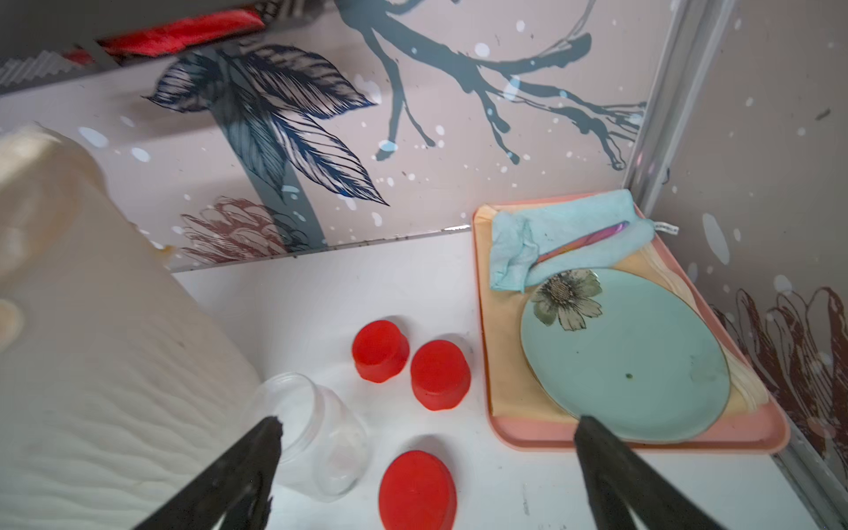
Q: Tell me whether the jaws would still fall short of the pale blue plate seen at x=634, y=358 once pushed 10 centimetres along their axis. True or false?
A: true
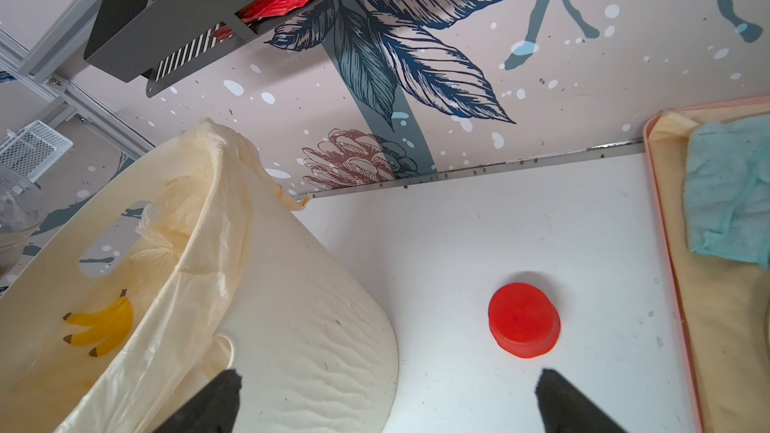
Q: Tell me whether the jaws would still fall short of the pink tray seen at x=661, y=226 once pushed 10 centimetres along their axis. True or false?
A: true
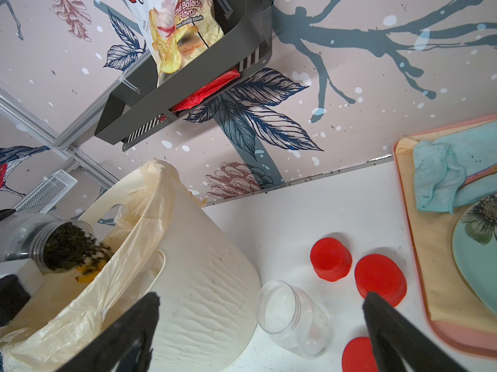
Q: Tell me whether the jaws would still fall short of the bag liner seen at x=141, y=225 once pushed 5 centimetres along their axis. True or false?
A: true
